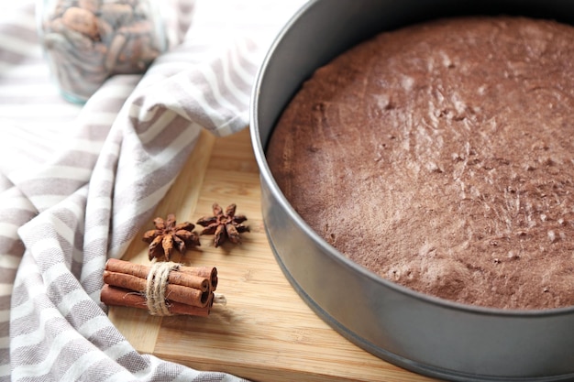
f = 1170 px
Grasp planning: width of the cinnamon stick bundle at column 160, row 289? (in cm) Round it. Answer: 3 centimetres
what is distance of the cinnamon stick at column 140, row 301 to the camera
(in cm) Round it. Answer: 71 centimetres
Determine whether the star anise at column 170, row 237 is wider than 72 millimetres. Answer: nope
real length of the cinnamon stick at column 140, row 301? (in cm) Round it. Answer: 7 centimetres
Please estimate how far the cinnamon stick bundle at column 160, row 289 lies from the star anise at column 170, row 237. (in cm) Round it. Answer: 5 centimetres
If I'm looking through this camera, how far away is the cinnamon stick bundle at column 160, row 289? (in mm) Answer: 698 millimetres
